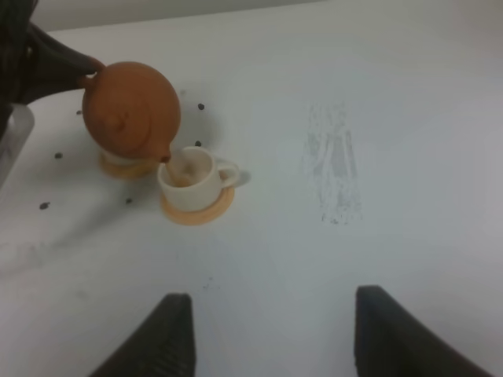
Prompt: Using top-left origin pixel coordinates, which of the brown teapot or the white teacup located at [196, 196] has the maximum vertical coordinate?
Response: The white teacup

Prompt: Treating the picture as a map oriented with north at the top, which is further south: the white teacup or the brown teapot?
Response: The white teacup

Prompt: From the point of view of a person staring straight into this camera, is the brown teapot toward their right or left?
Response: Right

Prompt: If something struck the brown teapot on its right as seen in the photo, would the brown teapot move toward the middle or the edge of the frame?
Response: The edge

